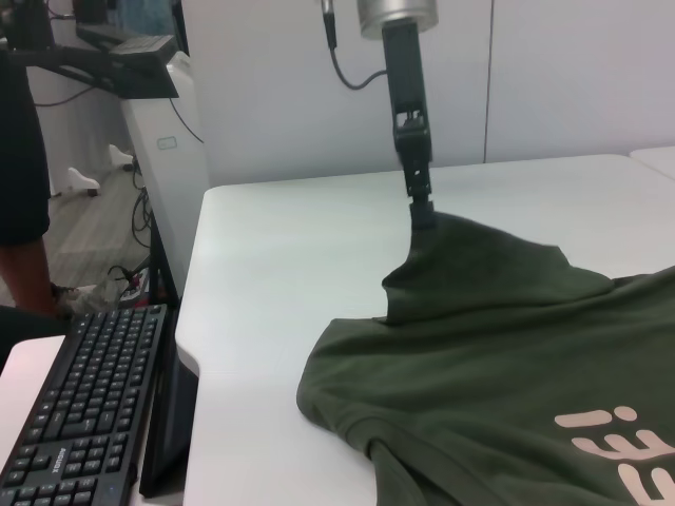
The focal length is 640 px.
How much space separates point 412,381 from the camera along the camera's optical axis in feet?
1.455

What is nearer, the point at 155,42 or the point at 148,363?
the point at 148,363

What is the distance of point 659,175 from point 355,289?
0.477 meters

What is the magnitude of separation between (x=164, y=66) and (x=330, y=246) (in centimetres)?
110.2

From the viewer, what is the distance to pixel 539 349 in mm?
478

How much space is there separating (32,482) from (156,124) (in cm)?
117.6

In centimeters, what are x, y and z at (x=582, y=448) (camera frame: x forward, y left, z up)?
(38.0, -14.1, -11.4)

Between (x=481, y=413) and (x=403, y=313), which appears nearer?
(x=481, y=413)

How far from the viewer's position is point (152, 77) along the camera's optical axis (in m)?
1.596

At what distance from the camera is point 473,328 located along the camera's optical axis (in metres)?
0.499

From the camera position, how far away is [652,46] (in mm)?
855

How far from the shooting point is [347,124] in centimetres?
86.7

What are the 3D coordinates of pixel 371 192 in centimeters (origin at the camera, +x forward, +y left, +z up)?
(82.1, -3.6, 8.1)

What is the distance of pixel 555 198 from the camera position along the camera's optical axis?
77.0cm

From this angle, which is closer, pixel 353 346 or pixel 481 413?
pixel 481 413

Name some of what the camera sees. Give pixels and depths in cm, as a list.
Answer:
- black keyboard [74, 412]: 72.2 cm

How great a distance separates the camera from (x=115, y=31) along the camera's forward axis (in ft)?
6.108

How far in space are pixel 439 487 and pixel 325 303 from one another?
24.2 cm
